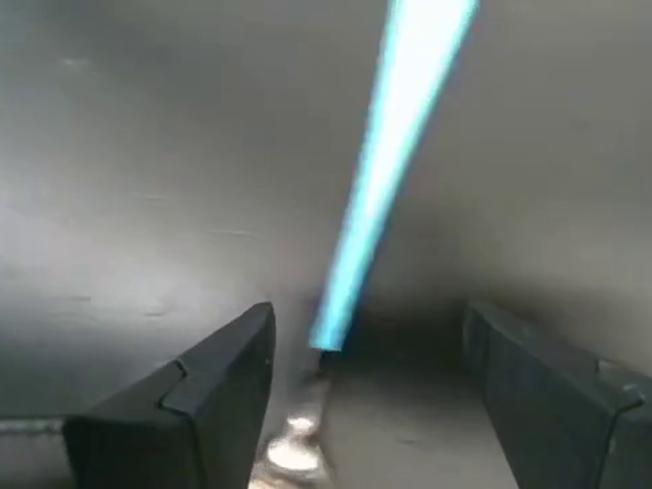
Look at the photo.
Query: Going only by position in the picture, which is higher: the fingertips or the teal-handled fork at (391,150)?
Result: The teal-handled fork at (391,150)
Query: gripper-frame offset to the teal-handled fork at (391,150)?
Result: Right: 0.6 centimeters; up: 3.9 centimeters; forward: 2.9 centimeters
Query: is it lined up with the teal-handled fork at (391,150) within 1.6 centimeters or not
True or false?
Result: False
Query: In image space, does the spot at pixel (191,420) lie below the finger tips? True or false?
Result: True
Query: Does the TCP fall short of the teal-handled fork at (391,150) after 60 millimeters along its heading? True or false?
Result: False
